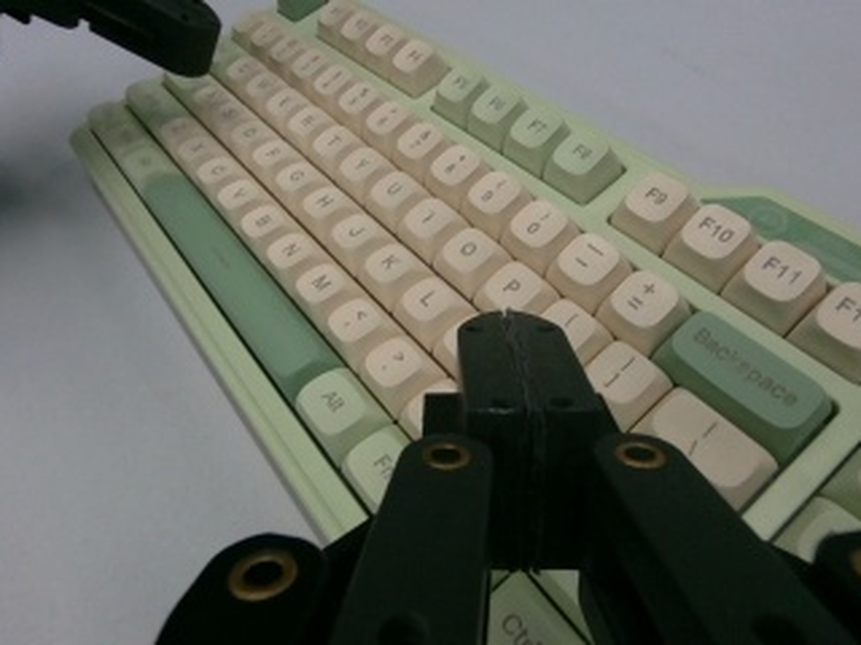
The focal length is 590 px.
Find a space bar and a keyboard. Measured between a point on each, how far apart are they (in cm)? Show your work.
Space bar: at (286, 342), depth: about 16.4 cm
Keyboard: at (356, 194), depth: about 19.6 cm
Offset across the image: about 5.1 cm
Depth offset = 19.6 - 16.4 = 3.2 cm
Total distance = sqrt(offset across the image^2 + depth offset^2) = sqrt(5.1^2 + 3.2^2) = 6.0 cm
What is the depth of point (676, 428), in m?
0.129
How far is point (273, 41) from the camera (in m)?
0.253
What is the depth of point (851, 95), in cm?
22.6
